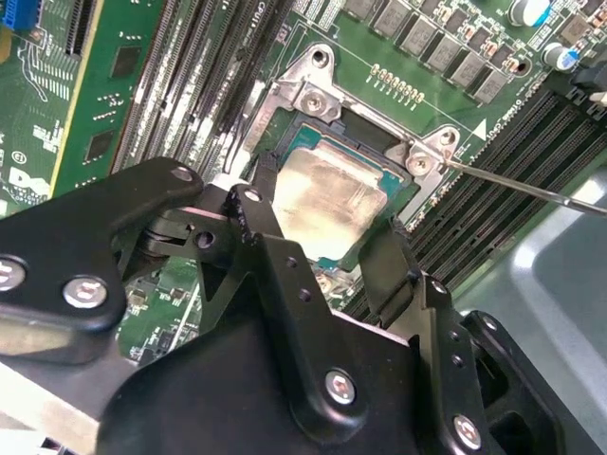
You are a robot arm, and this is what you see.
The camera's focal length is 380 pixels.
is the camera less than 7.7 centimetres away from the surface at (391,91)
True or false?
False
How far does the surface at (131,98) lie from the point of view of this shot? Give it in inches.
4.9 inches or so.
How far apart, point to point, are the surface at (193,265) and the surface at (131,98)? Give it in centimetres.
About 7.9 centimetres, straight-line.
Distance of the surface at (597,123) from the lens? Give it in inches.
Somewhere near 5.2 inches.
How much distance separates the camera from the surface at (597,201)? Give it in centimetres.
The surface at (597,201) sits about 15.1 centimetres away.
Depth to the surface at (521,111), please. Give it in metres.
The camera is 0.136 metres from the surface at (521,111).
